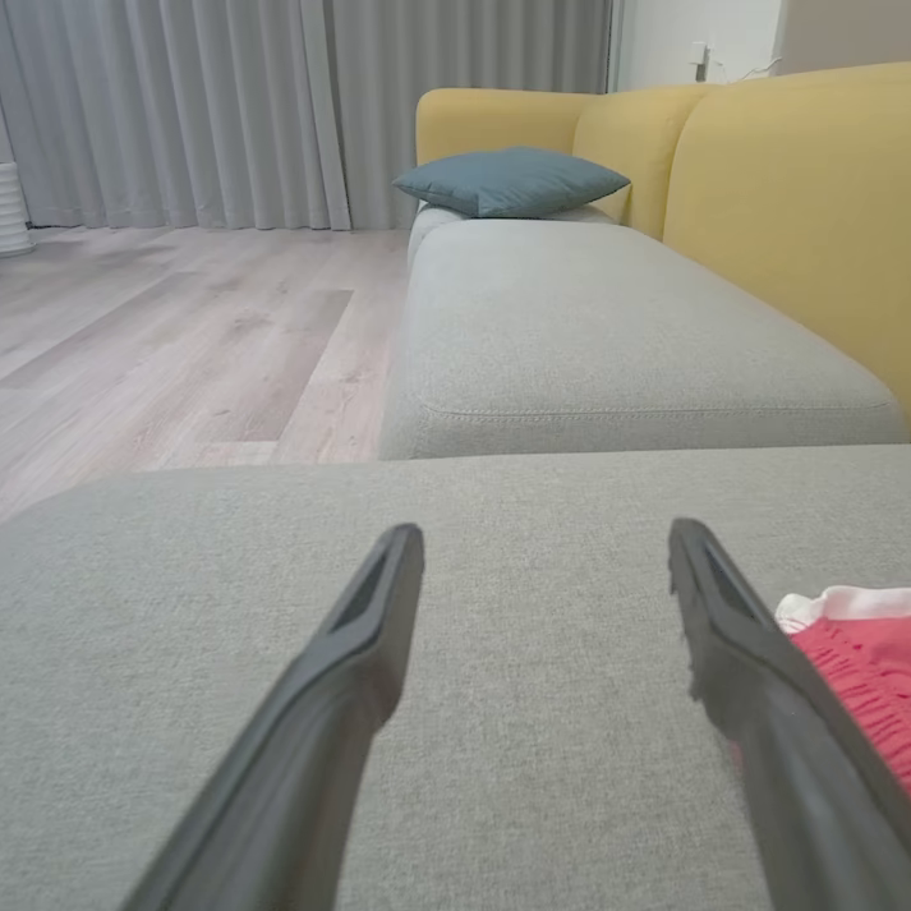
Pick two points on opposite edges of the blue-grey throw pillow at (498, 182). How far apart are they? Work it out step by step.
Physical size ≈ 66.4 cm
Opposite edges: (394, 181), (631, 184)
Apparent size = √((631 - 394)² + (184 - 181)²) = 237 px
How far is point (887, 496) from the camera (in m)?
0.386
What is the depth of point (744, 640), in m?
0.080
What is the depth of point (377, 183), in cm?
338.8
